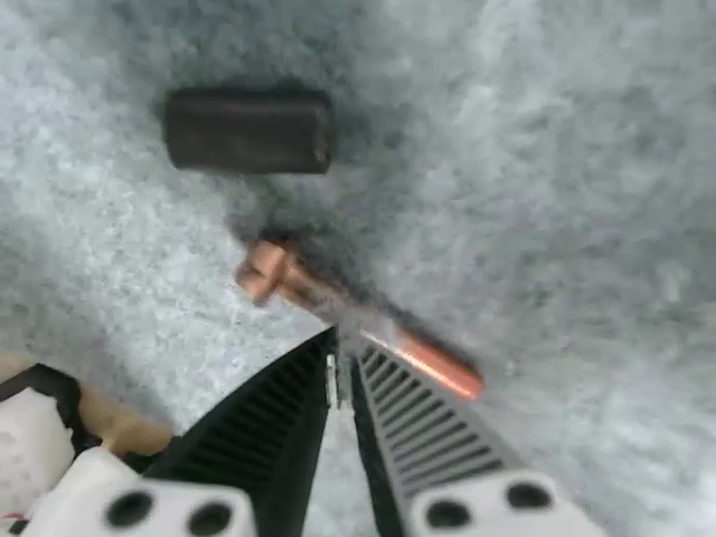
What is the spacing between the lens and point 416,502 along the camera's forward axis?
7.4 cm

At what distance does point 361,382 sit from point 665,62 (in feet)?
0.31

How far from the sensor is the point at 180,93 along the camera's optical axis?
0.12 metres

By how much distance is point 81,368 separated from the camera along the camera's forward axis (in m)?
0.16

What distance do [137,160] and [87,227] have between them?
0.03 metres

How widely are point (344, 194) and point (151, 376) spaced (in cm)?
8.9

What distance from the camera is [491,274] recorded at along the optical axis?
134 millimetres

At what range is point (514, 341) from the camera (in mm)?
142

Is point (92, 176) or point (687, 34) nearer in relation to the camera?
point (687, 34)

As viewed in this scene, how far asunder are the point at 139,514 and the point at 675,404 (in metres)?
0.14

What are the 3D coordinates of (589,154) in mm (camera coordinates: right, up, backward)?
(53, 26, -117)

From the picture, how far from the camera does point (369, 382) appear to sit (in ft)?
0.37

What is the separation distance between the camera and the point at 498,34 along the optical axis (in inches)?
4.26

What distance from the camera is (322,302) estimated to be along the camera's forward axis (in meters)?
0.14

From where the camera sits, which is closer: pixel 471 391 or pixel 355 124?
pixel 355 124

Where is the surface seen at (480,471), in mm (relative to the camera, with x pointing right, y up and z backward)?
(20, -34, -83)

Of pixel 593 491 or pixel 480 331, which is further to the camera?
pixel 593 491

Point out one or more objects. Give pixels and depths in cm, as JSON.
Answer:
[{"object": "loose sleeve", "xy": [250, 131], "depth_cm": 11.7}, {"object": "loose bolt", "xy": [303, 288], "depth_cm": 13.7}]
